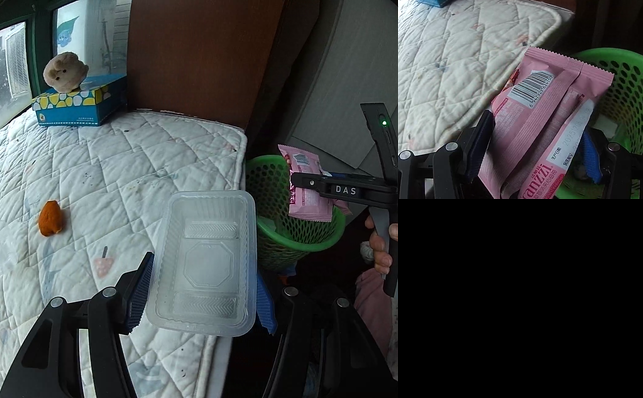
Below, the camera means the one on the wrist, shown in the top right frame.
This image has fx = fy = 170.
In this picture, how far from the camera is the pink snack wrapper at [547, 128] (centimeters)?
Its depth is about 10.3 cm.
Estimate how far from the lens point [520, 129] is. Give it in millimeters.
Its depth is about 103 mm.
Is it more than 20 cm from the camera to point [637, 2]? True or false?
true
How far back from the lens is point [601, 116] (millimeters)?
The depth is 403 mm.
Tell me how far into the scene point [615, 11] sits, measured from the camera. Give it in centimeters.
Roughly 47.5 cm from the viewpoint.
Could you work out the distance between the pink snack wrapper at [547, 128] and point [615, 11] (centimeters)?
Close to 60.0 cm.
